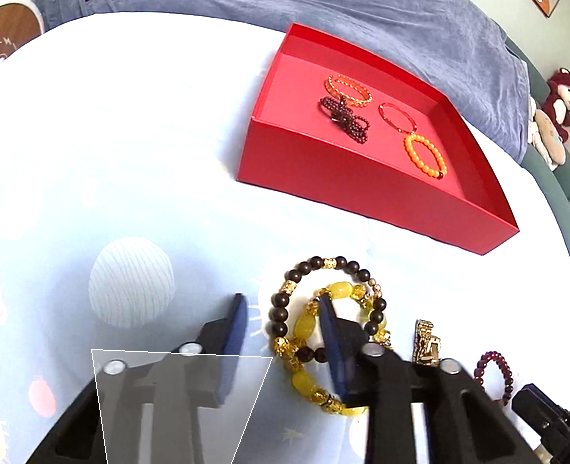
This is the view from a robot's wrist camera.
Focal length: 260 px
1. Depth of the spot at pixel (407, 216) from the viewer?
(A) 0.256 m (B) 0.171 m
B
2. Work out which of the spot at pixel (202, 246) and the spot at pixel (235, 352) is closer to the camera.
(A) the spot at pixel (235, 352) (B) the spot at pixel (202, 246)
A
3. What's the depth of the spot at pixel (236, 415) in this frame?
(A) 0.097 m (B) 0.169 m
A
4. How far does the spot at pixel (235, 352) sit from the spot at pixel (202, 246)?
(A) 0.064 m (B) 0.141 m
A
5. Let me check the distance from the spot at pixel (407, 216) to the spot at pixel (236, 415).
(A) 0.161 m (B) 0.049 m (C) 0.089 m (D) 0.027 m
A
